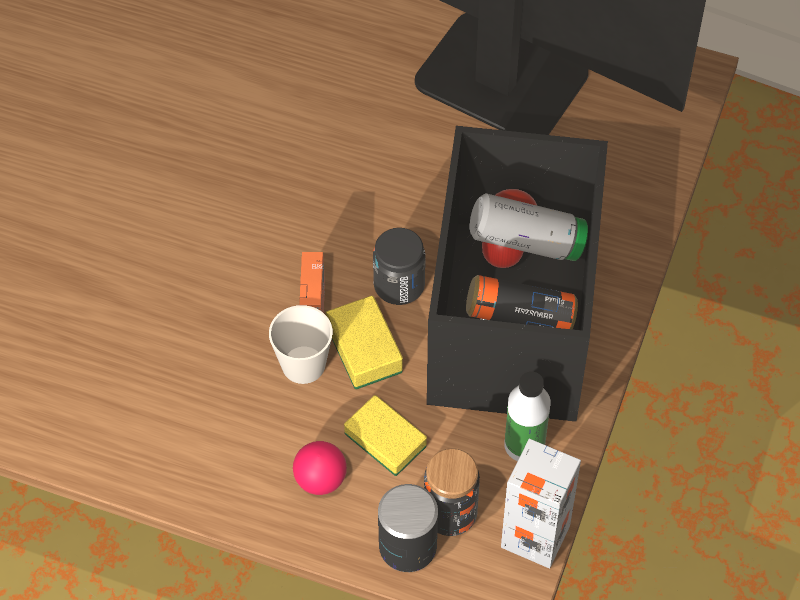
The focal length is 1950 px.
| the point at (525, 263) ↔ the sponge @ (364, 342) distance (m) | 0.3 |
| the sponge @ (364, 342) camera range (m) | 2.6 |
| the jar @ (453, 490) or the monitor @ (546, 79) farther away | monitor |
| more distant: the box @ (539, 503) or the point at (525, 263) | point at (525, 263) |
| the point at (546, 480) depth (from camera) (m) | 2.3 |
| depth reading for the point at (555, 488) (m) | 2.3 |
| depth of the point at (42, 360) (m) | 2.6 |
